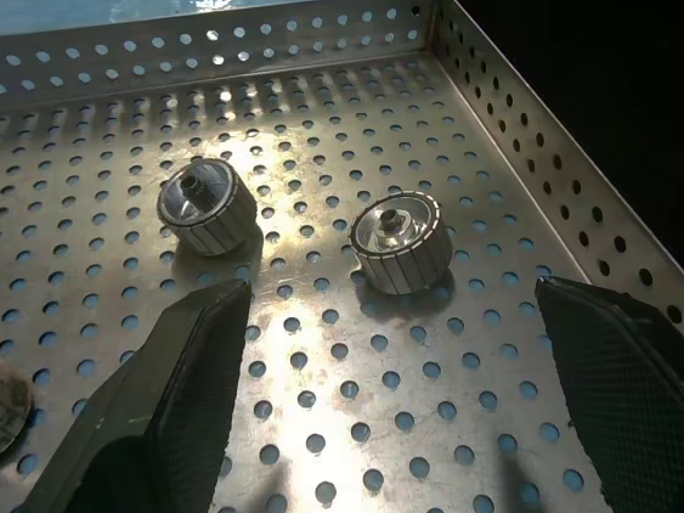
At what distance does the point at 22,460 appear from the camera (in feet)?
0.511

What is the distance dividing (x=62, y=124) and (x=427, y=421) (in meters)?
0.256

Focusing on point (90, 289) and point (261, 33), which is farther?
point (261, 33)

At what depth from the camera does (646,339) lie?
71 mm

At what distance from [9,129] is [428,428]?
0.916ft

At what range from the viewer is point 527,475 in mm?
149

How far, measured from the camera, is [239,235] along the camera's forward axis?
0.660 feet

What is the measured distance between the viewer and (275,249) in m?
0.209

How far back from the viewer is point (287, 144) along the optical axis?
0.257 m

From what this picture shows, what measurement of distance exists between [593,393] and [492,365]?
0.299 feet

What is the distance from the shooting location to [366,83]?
0.290 metres

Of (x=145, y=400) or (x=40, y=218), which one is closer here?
(x=145, y=400)

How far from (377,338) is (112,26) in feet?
0.802

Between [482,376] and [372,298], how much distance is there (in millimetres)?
51

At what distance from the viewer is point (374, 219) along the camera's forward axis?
0.190 m

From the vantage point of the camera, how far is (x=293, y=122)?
0.877ft

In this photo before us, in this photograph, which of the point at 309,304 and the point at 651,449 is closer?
the point at 651,449

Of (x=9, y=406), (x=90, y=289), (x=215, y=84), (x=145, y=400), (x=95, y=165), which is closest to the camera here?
(x=145, y=400)

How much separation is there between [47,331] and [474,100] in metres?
0.236

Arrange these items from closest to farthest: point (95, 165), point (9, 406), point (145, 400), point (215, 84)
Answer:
point (145, 400) < point (9, 406) < point (95, 165) < point (215, 84)

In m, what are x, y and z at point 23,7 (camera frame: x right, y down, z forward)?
(-0.249, -0.195, 0.366)

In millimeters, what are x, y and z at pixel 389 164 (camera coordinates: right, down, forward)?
(24, -47, 243)

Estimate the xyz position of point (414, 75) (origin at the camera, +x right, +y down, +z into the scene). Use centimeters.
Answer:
(4.5, -11.2, 29.3)
